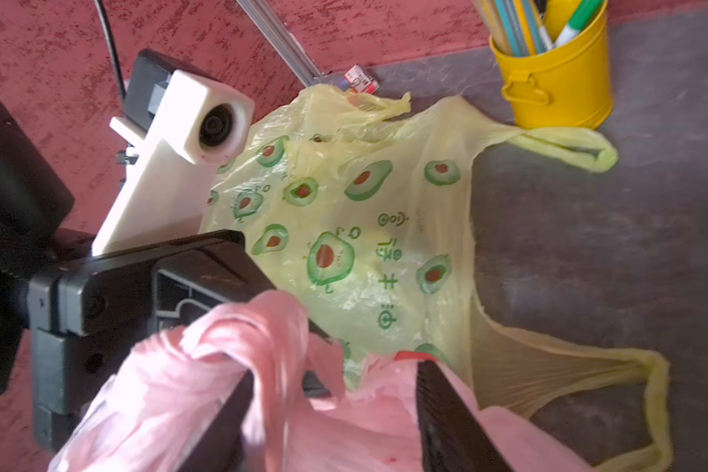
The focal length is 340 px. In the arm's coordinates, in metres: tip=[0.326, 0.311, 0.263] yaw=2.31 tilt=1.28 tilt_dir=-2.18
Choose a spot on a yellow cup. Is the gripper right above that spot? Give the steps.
Yellow cup: pixel (556, 70)
Where the gripper would land: (537, 469)
Offset right in the picture: about 0.131 m
Offset up in the picture: about 0.249 m
Picture right, in the arm's axes = (cos(yaw), sin(yaw)) = (cos(2.31), sin(2.31)) = (-0.674, 0.739)
Picture up, in the arm's axes = (-sin(yaw), cos(yaw)) = (-0.739, -0.674)
Move = offset right * picture right + offset up * picture up = 0.131 * (-0.674, 0.739) + 0.249 * (-0.739, -0.674) = (-0.272, -0.071) m
Goal = tip + move = (0.326, 0.311) + (-0.272, -0.071) = (0.054, 0.240) m
Distance to move = sqrt((-0.272)^2 + (-0.071)^2) = 0.281 m
Lined up (within 0.02 m)? 0.281 >= 0.02, so no
